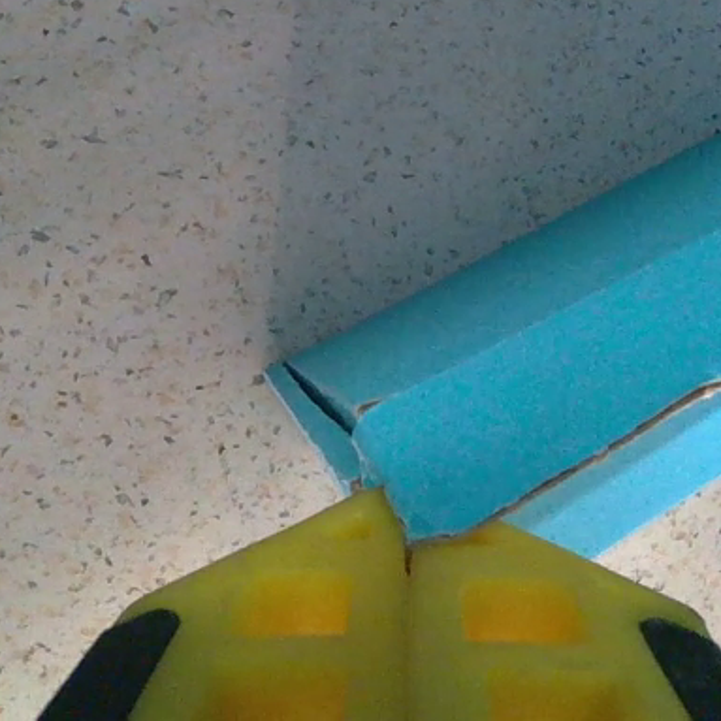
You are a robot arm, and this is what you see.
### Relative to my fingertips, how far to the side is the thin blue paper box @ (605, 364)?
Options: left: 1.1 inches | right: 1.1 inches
right: 1.1 inches

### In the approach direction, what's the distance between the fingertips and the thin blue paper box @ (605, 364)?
0.8 inches

